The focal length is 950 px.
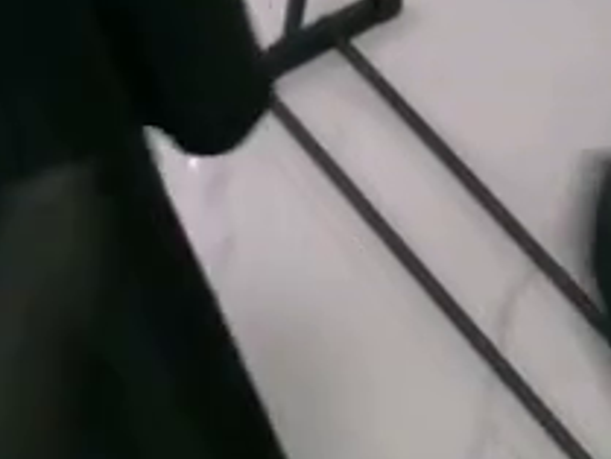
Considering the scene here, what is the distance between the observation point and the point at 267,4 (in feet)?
4.46

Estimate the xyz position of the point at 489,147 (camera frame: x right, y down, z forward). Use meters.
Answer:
(0.249, -0.111, 1.295)

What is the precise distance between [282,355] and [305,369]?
3.2cm

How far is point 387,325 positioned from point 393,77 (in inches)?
14.88

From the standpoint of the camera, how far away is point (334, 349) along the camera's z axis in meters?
1.12

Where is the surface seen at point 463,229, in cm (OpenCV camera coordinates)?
(20.1, 0.0, 122.4)

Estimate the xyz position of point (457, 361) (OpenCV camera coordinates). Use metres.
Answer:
(0.179, 0.156, 1.136)

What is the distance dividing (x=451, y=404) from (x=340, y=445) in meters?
0.14

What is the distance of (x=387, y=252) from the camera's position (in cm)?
119.4

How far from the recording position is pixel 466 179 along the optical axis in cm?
125.4

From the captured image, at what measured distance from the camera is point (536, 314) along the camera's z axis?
1.18 meters

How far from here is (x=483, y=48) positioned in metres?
1.38

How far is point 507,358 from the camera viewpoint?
1.15 meters

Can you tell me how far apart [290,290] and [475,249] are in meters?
0.24

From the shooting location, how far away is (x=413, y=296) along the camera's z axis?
117.0 centimetres

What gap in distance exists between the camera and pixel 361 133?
4.184 ft

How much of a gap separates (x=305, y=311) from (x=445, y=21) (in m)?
0.52
